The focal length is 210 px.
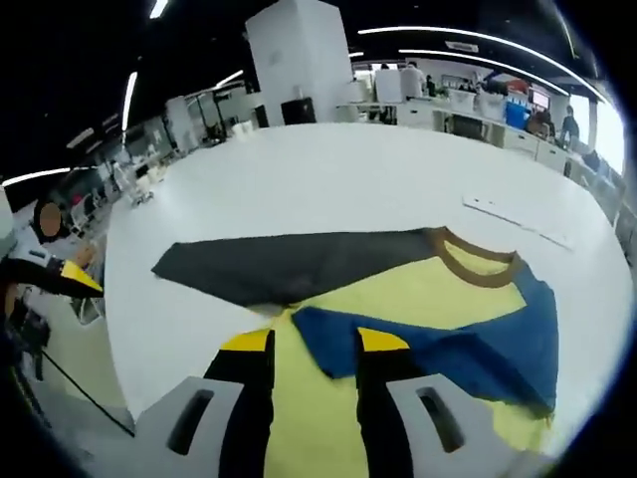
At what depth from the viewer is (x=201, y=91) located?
395.0cm

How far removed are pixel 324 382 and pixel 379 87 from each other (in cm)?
247.2

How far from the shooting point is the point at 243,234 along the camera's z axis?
0.341 metres

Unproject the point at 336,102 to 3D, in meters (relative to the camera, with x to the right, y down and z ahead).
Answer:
(0.304, -1.833, 2.367)

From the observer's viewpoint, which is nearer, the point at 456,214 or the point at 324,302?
the point at 324,302

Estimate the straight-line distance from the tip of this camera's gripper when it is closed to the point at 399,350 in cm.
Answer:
5.6

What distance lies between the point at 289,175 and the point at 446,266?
40.5 cm

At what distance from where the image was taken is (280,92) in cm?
242.0

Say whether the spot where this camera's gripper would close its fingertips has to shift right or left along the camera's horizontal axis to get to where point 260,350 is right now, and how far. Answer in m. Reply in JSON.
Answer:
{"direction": "left", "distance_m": 0.035}

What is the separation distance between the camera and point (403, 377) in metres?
0.060

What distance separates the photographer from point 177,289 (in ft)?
0.869

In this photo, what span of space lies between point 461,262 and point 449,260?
17mm

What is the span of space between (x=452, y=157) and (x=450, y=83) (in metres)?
6.140

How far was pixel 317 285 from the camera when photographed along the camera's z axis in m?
0.229

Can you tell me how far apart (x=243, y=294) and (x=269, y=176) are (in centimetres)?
36.2

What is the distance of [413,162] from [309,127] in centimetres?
71.3

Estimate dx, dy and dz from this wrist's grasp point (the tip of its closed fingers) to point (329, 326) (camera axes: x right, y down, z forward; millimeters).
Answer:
(4, 25, 58)

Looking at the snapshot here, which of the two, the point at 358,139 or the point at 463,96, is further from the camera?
the point at 463,96

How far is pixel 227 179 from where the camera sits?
1.897 feet

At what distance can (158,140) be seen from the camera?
3913mm

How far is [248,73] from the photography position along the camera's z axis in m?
2.466

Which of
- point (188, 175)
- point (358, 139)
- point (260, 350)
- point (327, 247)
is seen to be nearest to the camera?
point (260, 350)

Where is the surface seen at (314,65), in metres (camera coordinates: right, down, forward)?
(0.000, -2.156, 1.945)

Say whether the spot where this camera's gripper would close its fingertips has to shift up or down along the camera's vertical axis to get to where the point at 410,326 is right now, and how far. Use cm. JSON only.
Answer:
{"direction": "down", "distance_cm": 2.0}

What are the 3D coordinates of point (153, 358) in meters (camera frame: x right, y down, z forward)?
(-0.202, 0.150, 0.175)

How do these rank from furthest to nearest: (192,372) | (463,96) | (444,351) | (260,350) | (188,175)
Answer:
(463,96)
(188,175)
(192,372)
(444,351)
(260,350)

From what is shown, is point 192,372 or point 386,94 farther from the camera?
point 386,94
